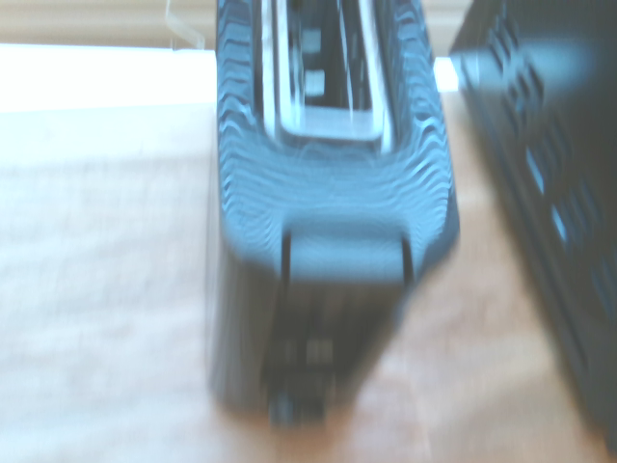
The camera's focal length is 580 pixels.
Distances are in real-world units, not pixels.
d(point [209, 73], point [536, 288]): 11.1 inches
point [507, 219] depth: 16.7 inches
range point [218, 412] to point [209, 85]: 9.4 inches
closest between point [218, 412] and point [536, 288]: Point [218, 412]
point [209, 85] camera depth: 17.2 inches
point [209, 73] z distance from camera: 17.5 inches
